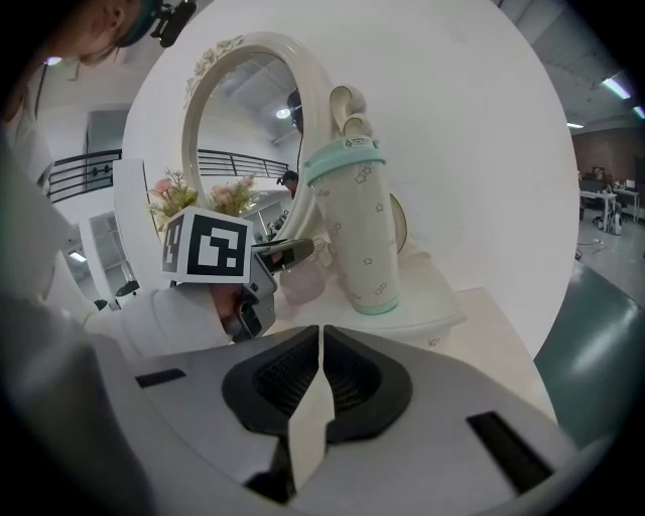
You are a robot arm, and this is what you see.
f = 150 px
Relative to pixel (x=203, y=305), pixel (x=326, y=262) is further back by 178 millimeters.
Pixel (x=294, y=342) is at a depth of 78 millimeters.
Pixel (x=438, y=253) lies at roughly 230 millimeters from the camera.
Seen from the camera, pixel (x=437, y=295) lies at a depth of 164 millimeters.
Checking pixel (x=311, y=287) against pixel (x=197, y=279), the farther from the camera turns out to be pixel (x=311, y=287).
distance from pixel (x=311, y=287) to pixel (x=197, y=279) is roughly 175 millimeters
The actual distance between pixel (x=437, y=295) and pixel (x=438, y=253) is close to 102 millimeters.
